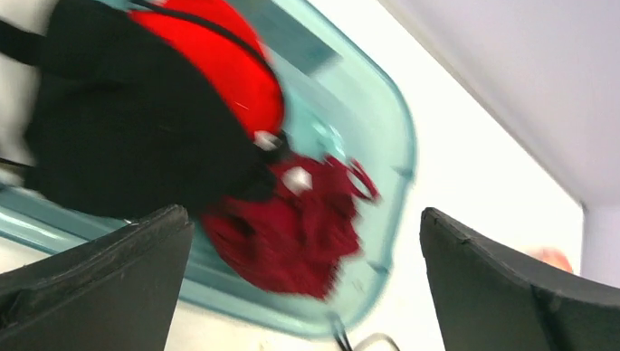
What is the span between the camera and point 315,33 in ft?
1.131

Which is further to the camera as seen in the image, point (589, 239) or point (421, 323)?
point (589, 239)

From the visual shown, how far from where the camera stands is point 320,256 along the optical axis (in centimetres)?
30.5

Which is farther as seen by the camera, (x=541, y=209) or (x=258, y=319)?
(x=541, y=209)

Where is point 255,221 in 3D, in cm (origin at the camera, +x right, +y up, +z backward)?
(-4.1, -3.5, -30.2)

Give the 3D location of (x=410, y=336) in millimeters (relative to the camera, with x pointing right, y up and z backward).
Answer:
(123, -196, -478)

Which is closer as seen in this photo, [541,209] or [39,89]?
[39,89]

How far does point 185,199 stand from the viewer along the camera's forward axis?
23.8 centimetres

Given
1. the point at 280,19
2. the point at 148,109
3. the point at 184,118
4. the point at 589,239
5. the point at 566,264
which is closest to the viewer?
the point at 148,109

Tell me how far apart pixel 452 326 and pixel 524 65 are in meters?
0.572

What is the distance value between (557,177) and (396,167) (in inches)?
23.30

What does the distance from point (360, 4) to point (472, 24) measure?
0.165m

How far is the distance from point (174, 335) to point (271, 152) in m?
0.168

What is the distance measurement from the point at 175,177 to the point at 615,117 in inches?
26.63

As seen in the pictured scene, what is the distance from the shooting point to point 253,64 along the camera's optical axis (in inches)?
12.52

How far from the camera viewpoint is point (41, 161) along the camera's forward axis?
19.5 centimetres

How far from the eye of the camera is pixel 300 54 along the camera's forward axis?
1.201 feet

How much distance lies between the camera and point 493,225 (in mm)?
623

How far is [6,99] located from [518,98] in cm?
66.6

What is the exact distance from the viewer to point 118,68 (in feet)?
0.703

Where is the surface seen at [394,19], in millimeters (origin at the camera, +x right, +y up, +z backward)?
(117, 216, -535)

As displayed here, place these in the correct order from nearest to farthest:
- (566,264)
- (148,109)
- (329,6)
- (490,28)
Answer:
(148,109) < (329,6) < (490,28) < (566,264)

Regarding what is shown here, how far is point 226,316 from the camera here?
1.136 feet
